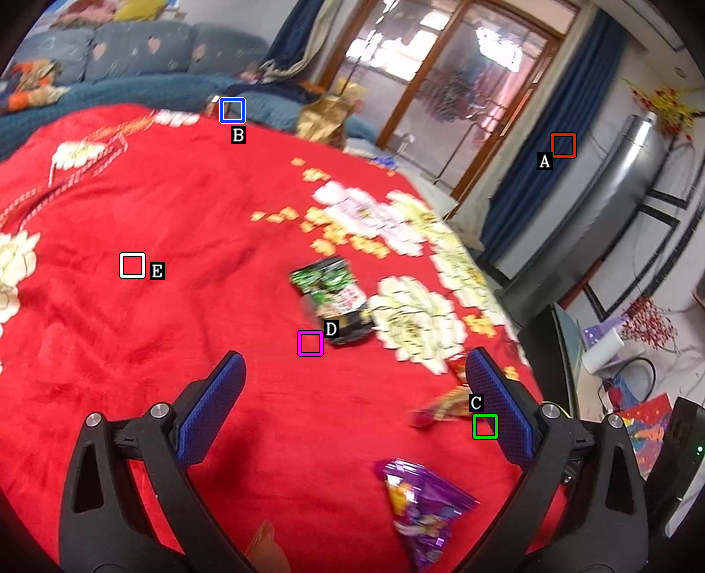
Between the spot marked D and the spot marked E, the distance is 0.15 metres.
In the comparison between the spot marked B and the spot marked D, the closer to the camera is the spot marked D.
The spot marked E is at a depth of 0.15 metres.
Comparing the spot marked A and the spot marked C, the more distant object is the spot marked A.
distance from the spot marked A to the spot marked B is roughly 2.24 metres
